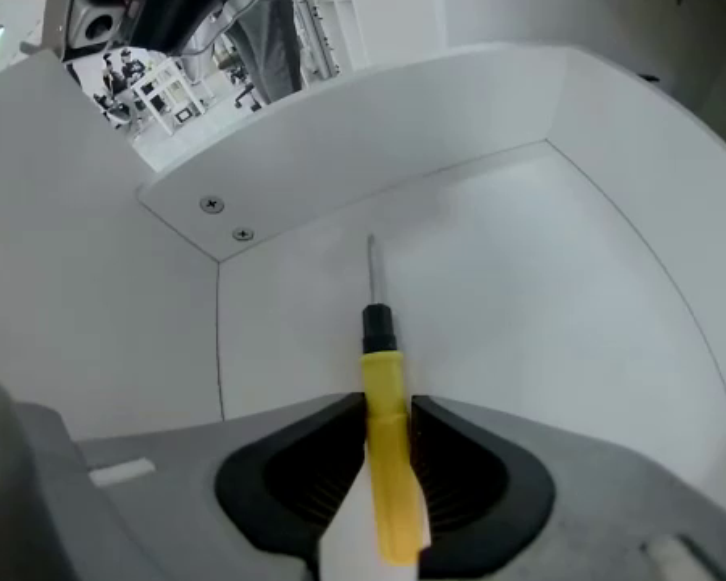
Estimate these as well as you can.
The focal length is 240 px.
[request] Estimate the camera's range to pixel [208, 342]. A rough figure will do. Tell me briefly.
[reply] Estimated at 147mm.
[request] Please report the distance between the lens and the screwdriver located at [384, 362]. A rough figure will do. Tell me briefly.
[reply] Approximately 110mm.
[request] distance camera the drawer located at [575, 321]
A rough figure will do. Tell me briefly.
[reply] Estimated at 98mm.
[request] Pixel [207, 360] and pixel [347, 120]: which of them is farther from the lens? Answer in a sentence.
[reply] Pixel [207, 360] is further away.
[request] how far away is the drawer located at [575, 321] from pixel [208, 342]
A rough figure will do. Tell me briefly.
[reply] Roughly 215mm.
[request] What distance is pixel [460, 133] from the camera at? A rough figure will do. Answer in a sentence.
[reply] That's 125mm.
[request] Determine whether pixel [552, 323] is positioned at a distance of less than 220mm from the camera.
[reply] Yes
